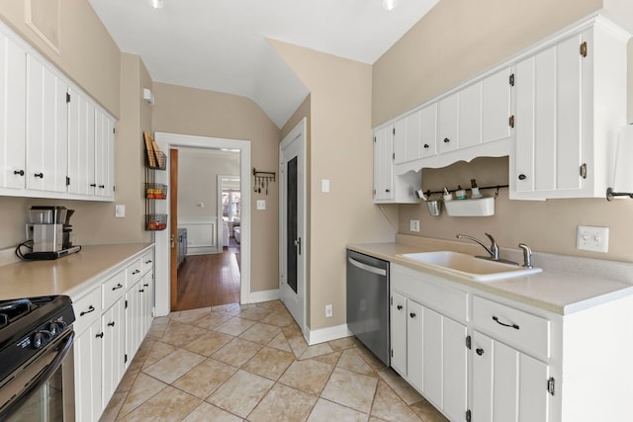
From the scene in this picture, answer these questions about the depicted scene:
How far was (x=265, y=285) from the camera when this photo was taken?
359 centimetres

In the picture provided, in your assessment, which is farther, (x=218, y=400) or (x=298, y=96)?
(x=298, y=96)

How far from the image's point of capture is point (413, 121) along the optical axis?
215 centimetres

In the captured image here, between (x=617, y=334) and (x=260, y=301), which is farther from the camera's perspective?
(x=260, y=301)

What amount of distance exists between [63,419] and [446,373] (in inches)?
71.9

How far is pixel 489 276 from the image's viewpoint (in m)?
1.31

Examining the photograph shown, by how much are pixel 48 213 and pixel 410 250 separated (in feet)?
9.16

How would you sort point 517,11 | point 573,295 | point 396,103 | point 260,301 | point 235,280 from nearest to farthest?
point 573,295, point 517,11, point 396,103, point 260,301, point 235,280

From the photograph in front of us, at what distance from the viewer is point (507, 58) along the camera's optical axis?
146 centimetres

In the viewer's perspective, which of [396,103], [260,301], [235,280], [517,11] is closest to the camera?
[517,11]

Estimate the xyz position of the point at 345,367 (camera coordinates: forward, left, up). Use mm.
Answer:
(2113, -238, -1276)

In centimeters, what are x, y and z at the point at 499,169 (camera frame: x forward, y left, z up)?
(180, -127, 29)

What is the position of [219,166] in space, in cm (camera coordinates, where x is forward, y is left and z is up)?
(752, 283, 129)

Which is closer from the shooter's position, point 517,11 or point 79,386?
point 79,386

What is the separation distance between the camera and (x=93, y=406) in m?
1.36

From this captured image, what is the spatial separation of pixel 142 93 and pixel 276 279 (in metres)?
2.70

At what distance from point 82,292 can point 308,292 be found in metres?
1.71

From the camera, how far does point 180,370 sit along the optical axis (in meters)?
2.07

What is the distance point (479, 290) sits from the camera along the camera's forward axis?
1.28m

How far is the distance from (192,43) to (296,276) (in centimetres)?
257

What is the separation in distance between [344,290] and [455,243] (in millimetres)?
1122

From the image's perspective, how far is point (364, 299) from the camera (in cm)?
228

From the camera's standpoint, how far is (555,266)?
4.83 feet
